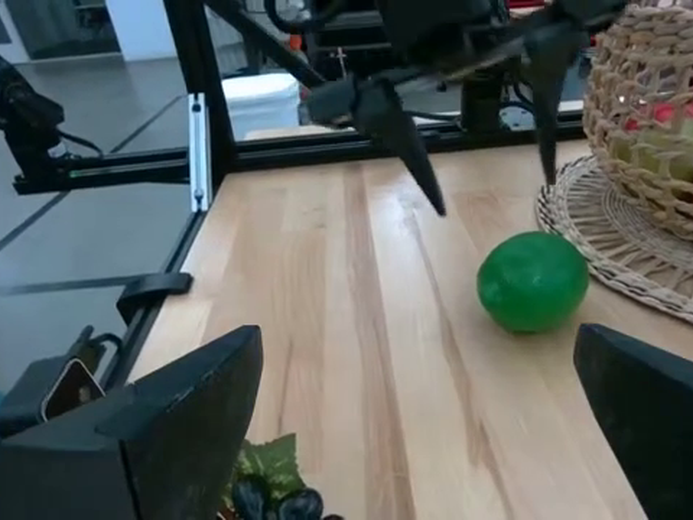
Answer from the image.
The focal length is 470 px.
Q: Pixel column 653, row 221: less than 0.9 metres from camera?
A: yes
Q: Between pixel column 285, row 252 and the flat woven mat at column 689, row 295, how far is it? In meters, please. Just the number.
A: 0.338
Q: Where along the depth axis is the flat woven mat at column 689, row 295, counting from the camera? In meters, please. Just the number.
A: 0.332
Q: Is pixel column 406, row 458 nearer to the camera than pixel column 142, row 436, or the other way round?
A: pixel column 142, row 436
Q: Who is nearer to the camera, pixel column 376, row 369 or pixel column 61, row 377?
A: pixel column 61, row 377
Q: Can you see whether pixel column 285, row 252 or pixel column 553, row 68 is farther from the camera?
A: pixel column 285, row 252
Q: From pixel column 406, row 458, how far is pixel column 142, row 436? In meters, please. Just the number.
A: 0.215
